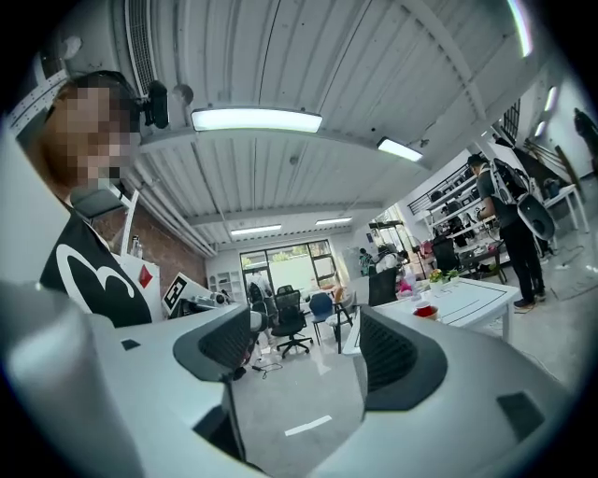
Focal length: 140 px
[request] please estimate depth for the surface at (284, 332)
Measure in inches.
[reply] ~77.6 in
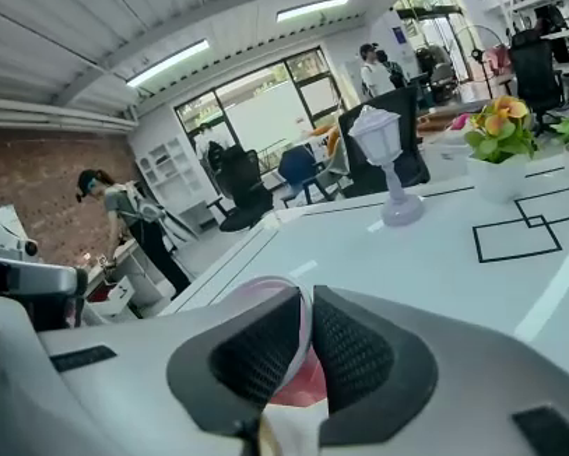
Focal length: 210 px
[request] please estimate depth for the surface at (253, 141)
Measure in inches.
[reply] ~152.9 in
